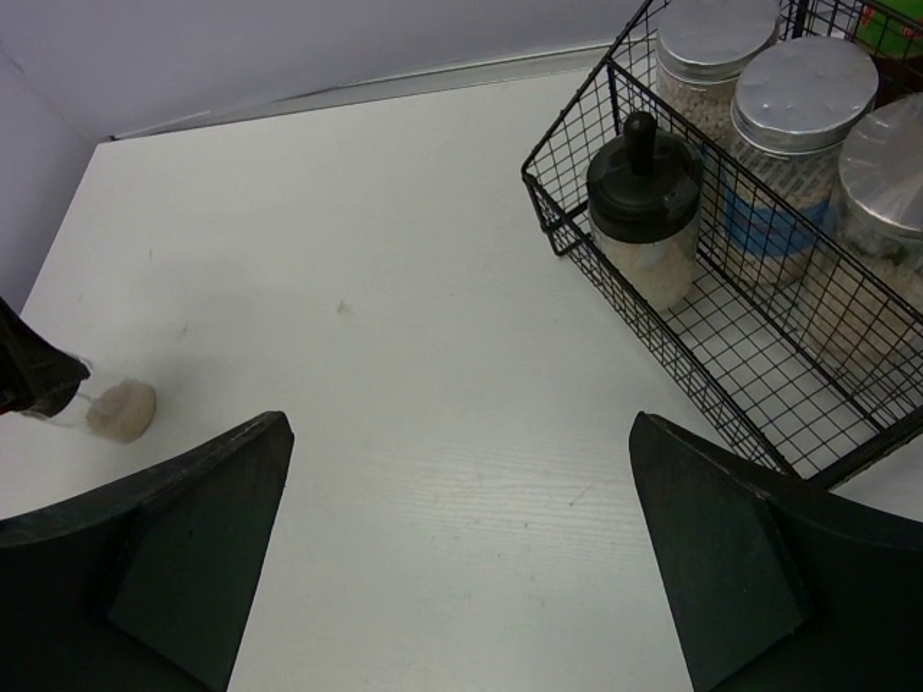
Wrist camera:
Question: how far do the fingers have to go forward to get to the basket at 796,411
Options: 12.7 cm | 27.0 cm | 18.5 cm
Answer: 12.7 cm

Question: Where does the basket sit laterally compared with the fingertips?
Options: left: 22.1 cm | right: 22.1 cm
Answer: right: 22.1 cm

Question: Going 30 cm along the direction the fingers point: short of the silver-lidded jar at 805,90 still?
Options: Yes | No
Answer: No

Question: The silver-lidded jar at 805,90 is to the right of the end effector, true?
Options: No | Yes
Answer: Yes

